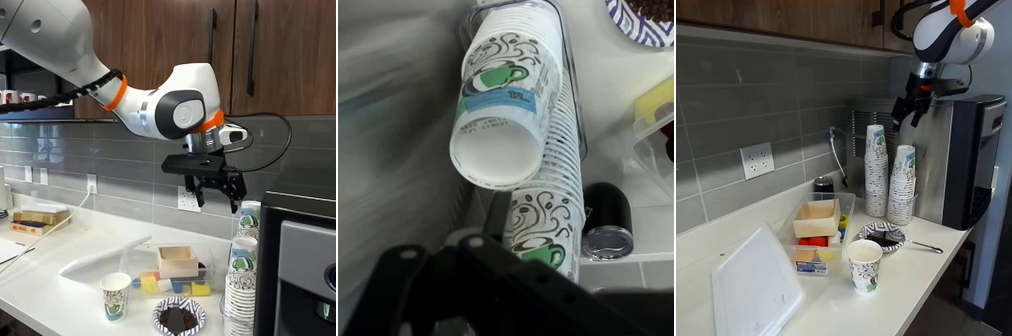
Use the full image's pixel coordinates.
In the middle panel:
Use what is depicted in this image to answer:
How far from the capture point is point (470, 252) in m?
0.111

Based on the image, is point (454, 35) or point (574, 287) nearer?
point (574, 287)

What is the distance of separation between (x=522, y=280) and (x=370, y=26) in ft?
0.775

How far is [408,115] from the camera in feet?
0.982

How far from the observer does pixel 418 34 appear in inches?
12.83

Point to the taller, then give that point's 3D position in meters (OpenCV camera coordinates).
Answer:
(545, 220), at (0.032, 0.042, 0.302)

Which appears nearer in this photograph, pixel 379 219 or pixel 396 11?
pixel 379 219

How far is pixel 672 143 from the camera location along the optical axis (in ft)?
1.716

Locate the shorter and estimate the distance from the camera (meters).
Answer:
[510,97], 0.240 meters

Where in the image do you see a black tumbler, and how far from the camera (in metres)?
[607,213], 0.573 metres

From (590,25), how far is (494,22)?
0.182m

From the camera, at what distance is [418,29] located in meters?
0.326

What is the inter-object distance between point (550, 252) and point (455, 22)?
10.12 inches

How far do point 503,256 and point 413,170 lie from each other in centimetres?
20.0

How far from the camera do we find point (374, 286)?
0.099m

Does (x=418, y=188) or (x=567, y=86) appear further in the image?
(x=567, y=86)

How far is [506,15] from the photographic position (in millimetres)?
341

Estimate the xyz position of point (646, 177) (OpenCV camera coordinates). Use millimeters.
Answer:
(240, 17, 620)

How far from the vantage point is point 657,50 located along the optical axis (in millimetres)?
473

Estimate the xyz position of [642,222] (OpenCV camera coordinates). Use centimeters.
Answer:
(24.8, 9.9, 66.4)
